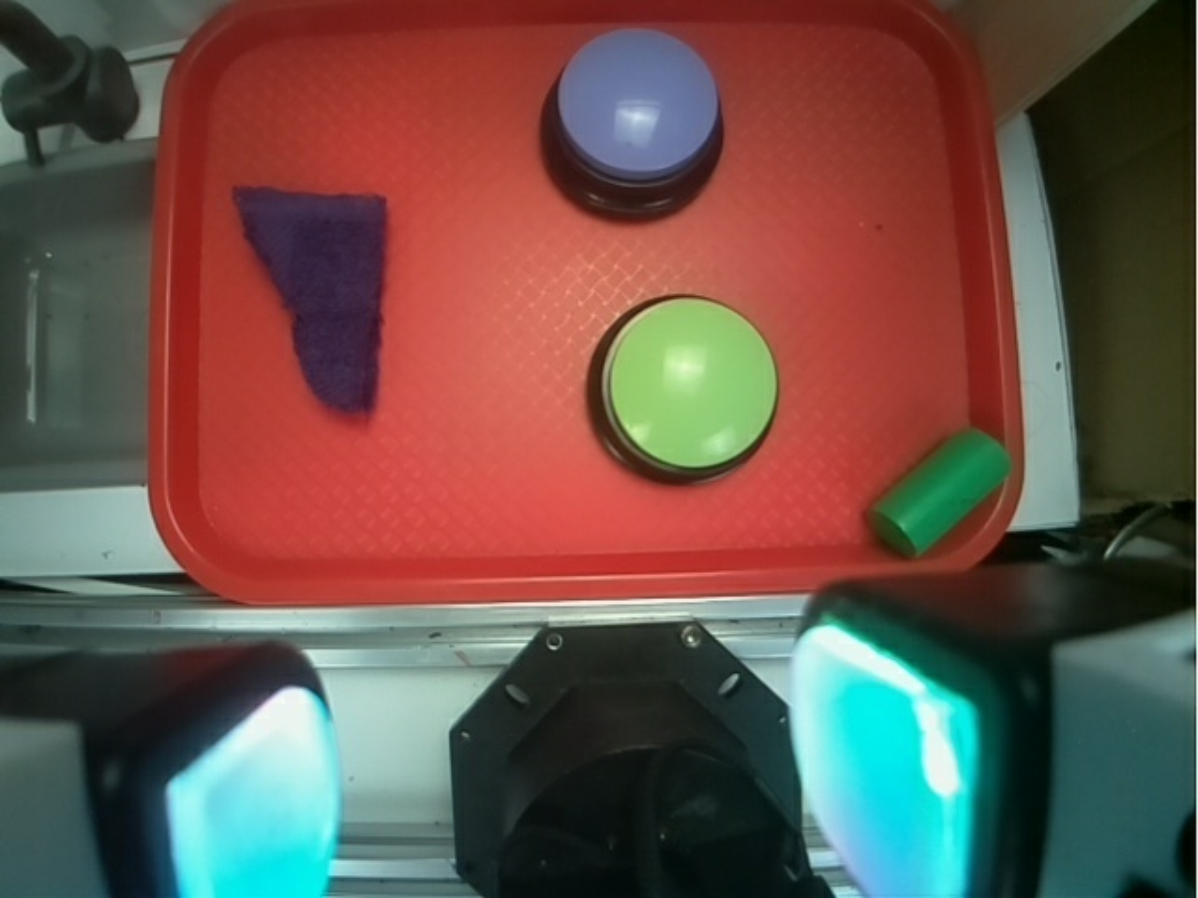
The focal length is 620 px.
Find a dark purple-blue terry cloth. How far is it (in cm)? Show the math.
Location: (322, 285)
Edge pixels: (301, 370), (311, 193)
Size in the image = √((311 - 301)² + (370 - 193)²) = 177 px
Actual size ≈ 8.5 cm
Depth = focal length × actual size / size in the image = 620 × 8.5 / 177 = 29.8 cm
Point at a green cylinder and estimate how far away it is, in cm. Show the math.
Location: (936, 491)
Edge pixels: (883, 543), (996, 442)
Size in the image = √((996 - 883)² + (543 - 442)²) = 152 px
Actual size ≈ 7.2 cm
Depth = focal length × actual size / size in the image = 620 × 7.2 / 152 = 29.4 cm
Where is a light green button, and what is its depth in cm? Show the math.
Location: (691, 388)
Edge pixels: (605, 383), (775, 383)
Size in the image = 775 - 605 = 170 px
Actual size ≈ 7.3 cm
Depth = focal length × actual size / size in the image = 620 × 7.3 / 170 = 26.6 cm
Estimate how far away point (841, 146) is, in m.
0.302
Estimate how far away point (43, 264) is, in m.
0.288
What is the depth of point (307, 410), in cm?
28.8
